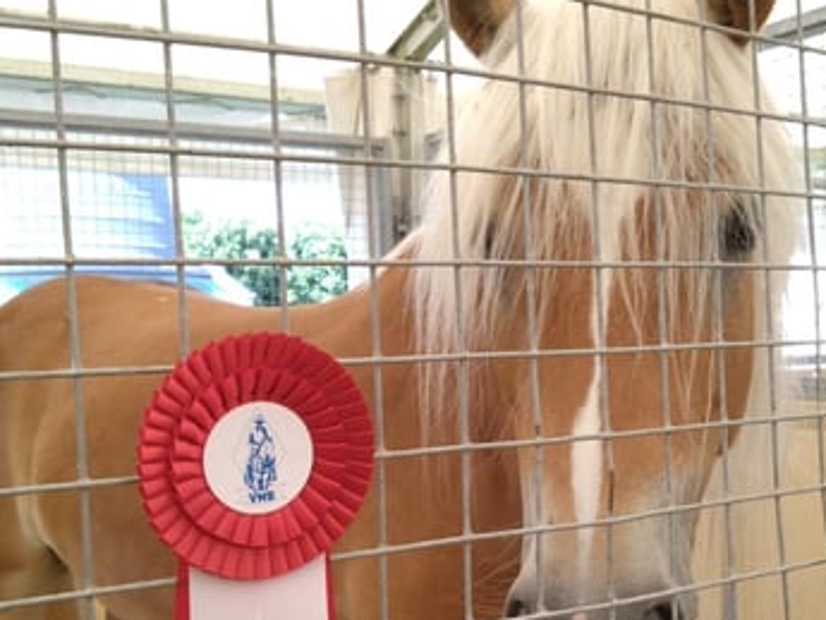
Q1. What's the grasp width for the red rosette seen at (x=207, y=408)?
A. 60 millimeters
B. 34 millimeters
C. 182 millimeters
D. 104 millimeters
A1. D.

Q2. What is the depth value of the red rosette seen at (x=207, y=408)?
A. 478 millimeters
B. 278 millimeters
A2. A.

